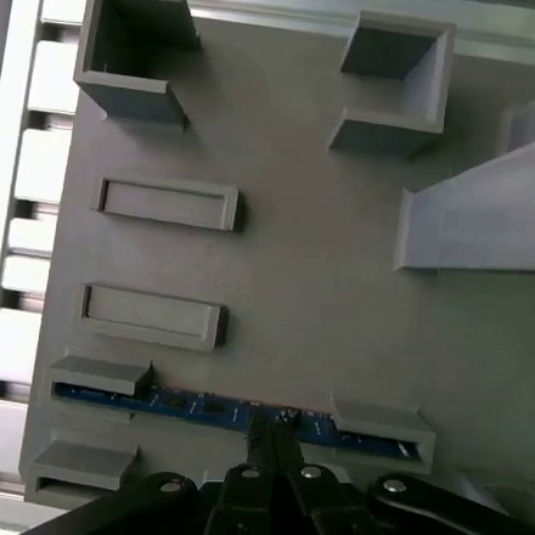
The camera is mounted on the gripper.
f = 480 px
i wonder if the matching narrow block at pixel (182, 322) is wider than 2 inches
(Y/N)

N

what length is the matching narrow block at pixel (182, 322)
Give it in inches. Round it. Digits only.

2

